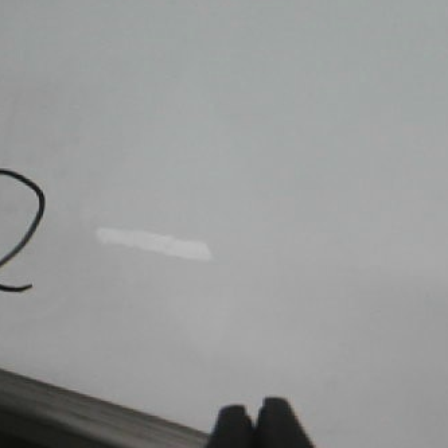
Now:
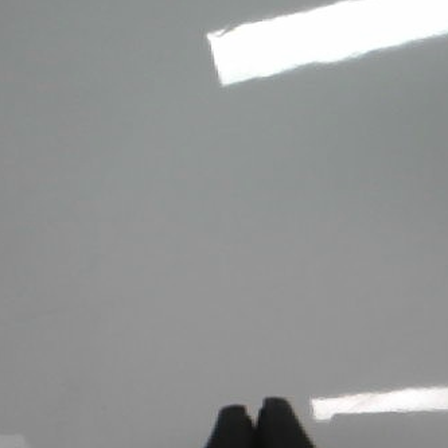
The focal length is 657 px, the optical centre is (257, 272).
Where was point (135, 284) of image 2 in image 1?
[438, 273]
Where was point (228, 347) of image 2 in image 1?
out of view
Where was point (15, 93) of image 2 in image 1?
[353, 21]
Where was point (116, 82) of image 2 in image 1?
out of view
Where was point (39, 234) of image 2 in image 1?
[346, 190]
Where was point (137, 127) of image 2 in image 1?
out of view
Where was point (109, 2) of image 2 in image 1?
out of view
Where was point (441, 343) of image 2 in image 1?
out of view
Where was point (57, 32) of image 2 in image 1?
out of view
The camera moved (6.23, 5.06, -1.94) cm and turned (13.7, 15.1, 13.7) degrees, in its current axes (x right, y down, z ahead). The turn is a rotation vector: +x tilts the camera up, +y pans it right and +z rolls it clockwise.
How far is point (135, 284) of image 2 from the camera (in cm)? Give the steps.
Match in image 1: (438, 273)
Lens distortion: small
With the camera's turn undone = (438, 273) rotated by (-13.7, -15.1, -13.7) degrees = (277, 407)
Disparity in x = 277 - 135 = 142 px
Pixels from centre = 277 - 257 = 20 px
Depth = (focal length * move right - pixels from centre * move ahead) / disparity = (657 * 6.23 - 20 * (-1.94)) / 142 = (4093.11 - (-38.8)) / 142 = 4131.91 / 142 = 29.1 cm
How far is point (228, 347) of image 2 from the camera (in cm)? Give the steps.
Match in image 1: out of view, so can't triangulate
Depth ~ 27.8 cm
